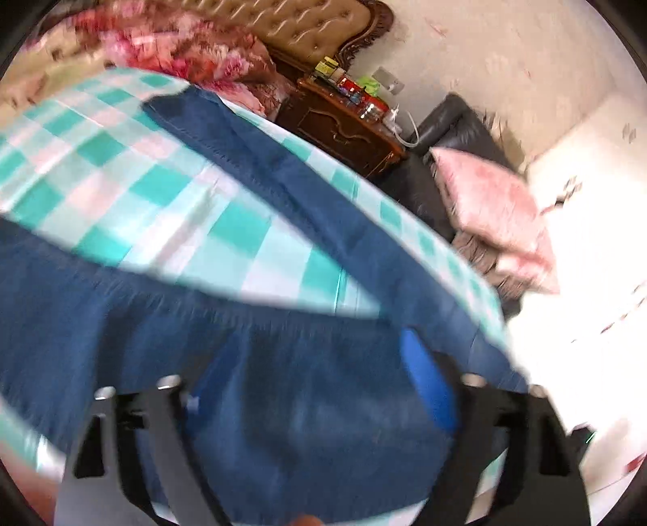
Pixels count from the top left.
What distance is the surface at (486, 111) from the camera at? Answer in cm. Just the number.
101.3
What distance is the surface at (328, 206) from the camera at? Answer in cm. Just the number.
33.3
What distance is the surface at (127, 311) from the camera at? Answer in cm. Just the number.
14.8
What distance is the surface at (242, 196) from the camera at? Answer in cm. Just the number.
27.9
